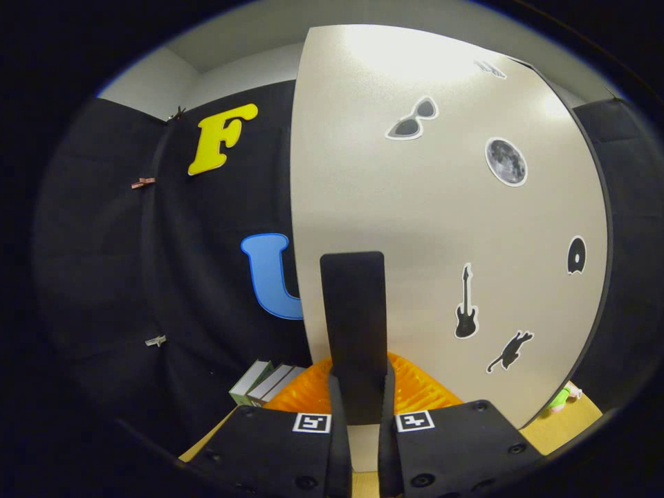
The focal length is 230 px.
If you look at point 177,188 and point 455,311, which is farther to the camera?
point 177,188

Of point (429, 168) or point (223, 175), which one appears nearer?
point (429, 168)

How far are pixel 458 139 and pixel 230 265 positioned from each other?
33.76 inches

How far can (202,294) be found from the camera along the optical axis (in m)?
0.804

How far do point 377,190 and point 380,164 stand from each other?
0.072 ft

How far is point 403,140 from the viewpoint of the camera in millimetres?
144

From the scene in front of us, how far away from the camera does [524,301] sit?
144mm

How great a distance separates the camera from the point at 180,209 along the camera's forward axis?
33.28 inches

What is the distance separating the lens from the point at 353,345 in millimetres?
114

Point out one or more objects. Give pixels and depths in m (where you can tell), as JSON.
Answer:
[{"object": "cat", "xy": [510, 351], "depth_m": 0.147}, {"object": "moon", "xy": [505, 161], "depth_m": 0.138}, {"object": "wooden table", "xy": [561, 429]}, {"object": "cabinet door", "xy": [440, 228], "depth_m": 0.147}, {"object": "guitar", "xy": [465, 302], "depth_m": 0.149}]

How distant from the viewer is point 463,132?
0.140m

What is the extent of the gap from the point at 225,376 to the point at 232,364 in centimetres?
8.0

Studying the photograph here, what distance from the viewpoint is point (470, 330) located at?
150mm

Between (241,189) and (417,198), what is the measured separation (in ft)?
2.680

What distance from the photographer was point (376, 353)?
113 mm

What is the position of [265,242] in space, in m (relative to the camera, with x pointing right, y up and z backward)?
(-0.233, 0.027, -0.773)

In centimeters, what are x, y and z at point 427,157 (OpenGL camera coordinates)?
(6.7, 7.9, -14.4)
